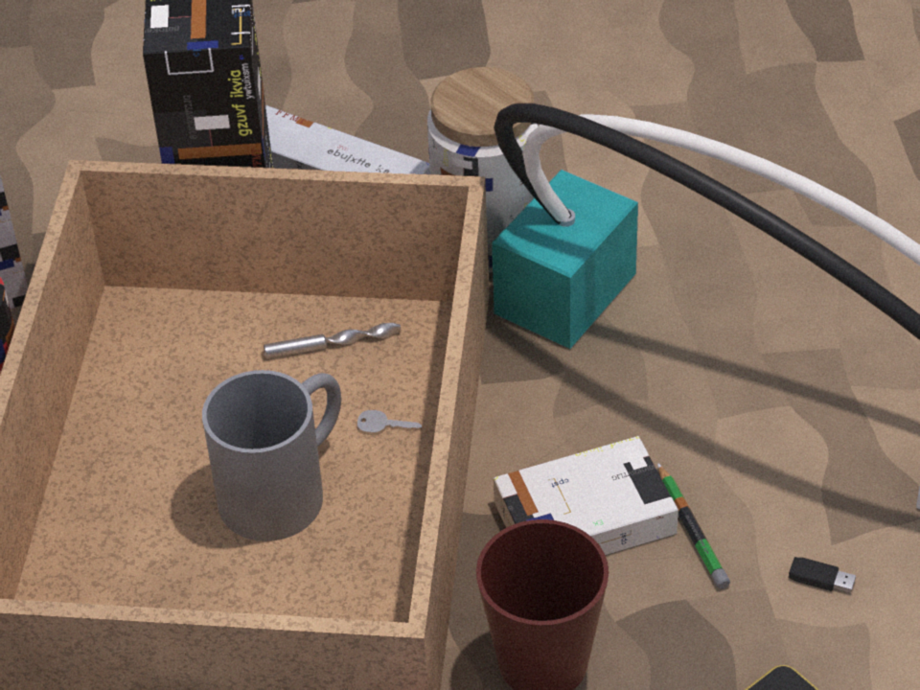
Camera distance of the cup seen at x=542, y=589 (centimeters)? Reply in plain English.

Somewhere near 144 cm.

I'd like the distance from the camera to the surface at x=529, y=673. [centimeters] Reply in plain English.

I'd estimate 140 cm.

How far are the pencil seen at x=695, y=532 and the USB stick seen at x=820, y=575 from each other (centimeters)? Reply in plain English.

9 cm or so.

Tell me how far it is between the cup seen at x=542, y=589 and the surface at x=549, y=465. [centimeters] Reply in plain English.

11 cm

Report the depth value at the surface at x=867, y=480. [centimeters] Reply in plain English.

Approximately 154 cm.

From the surface at x=310, y=444, how far is the mug seen at x=279, y=472 (centimeters)? Reply in plain English.

I get 3 cm.

What is the depth value of the USB stick seen at x=820, y=575 (centimeters)? Reply in plain English.

I'd estimate 148 cm.

Where along the depth axis is the pencil seen at x=695, y=532, counting from the camera (centimeters)? Reply in plain English.

Looks like 151 cm.

